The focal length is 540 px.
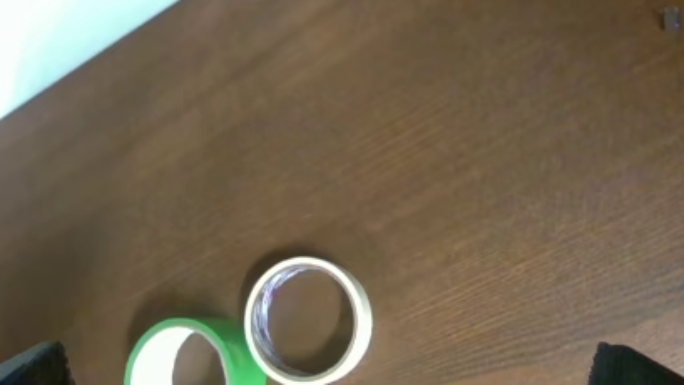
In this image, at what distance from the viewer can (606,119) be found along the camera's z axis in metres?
0.37

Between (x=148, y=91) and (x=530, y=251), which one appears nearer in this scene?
(x=530, y=251)

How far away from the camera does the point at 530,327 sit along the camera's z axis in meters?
0.36

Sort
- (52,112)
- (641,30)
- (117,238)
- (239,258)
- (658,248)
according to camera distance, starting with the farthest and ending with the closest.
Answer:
(52,112), (117,238), (239,258), (641,30), (658,248)

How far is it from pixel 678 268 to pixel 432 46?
0.23m

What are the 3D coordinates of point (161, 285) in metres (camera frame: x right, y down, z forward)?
(-0.151, 0.077, 0.456)

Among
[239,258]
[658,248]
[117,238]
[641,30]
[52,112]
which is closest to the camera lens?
[658,248]

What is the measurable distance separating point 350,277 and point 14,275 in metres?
0.33

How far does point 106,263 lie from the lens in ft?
1.56

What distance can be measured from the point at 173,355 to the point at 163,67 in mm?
257

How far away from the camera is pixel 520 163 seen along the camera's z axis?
0.39 meters

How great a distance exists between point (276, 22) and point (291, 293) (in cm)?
23.4

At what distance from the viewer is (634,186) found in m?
0.36

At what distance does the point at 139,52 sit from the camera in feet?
1.68

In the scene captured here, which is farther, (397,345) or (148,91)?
(148,91)

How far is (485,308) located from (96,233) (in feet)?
1.12

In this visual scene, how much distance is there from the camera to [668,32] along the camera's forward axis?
1.221ft

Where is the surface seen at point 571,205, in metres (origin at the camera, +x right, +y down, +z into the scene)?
(0.156, 0.008, 0.371)

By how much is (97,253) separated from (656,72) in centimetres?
46.8

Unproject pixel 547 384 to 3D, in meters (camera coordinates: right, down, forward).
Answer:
(0.133, 0.123, 0.355)

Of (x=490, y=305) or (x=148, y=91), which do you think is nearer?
(x=490, y=305)

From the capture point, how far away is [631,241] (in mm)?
356

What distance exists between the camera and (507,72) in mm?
401
